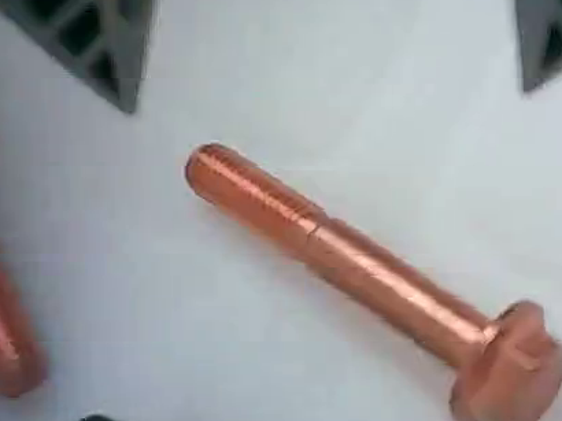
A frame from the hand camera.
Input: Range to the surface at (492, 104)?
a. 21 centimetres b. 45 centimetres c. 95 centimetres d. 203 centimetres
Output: a
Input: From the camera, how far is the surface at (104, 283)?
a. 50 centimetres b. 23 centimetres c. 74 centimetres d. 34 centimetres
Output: b
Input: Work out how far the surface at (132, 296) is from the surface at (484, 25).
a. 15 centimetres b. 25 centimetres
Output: a
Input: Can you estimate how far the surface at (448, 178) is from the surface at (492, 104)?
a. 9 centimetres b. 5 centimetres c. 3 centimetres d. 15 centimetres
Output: c
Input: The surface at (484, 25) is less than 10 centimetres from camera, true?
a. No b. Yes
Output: a
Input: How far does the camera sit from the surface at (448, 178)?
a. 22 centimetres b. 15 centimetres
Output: a
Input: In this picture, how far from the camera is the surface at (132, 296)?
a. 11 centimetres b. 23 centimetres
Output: b
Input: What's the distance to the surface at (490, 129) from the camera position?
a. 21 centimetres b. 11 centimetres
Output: a
